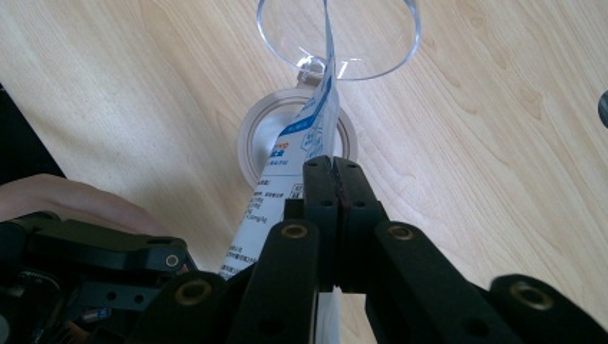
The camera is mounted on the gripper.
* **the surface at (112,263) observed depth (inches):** 4.7
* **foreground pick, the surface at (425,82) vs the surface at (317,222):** surface at (317,222)
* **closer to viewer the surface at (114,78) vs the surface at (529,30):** surface at (114,78)
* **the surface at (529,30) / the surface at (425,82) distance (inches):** 5.4
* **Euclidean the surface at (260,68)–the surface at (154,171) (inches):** 5.3
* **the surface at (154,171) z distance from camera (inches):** 10.9
